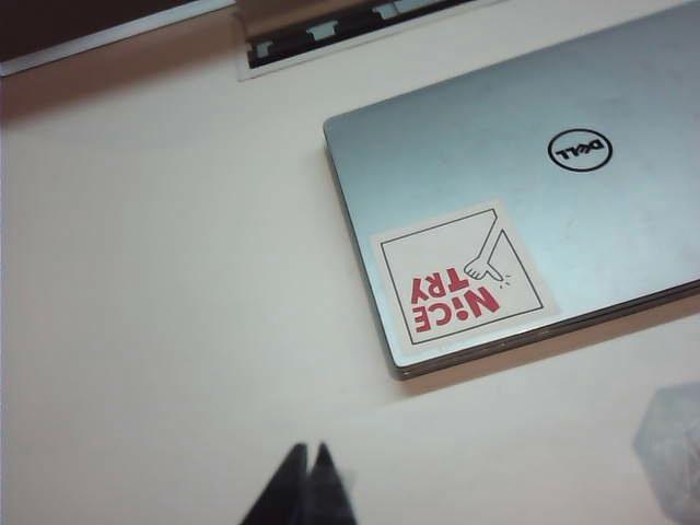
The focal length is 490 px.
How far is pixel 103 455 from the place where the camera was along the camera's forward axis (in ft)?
0.984

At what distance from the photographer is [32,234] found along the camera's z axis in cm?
42.5

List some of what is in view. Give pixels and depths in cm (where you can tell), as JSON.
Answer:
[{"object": "ring", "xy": [580, 151]}, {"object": "white sticker", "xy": [462, 277], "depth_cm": 29.7}]

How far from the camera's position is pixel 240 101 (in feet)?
1.559

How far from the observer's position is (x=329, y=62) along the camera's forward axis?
1.577 ft

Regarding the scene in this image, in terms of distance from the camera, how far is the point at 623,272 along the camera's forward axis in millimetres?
278

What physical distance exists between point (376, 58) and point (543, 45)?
148 mm

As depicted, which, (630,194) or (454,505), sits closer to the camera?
(454,505)

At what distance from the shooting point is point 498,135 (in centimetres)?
35.4

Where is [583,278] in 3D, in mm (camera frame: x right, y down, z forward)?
(127, 8, 281)

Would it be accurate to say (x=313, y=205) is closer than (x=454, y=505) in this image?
No

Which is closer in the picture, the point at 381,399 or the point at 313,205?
the point at 381,399

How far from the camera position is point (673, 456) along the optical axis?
0.242 metres

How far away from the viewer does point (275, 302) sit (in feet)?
1.108

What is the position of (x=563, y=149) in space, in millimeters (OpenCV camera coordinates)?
(137, -77, 335)

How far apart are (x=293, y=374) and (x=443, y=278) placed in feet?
0.358

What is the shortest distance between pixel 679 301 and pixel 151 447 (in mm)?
318

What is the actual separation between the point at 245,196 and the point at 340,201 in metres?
0.081
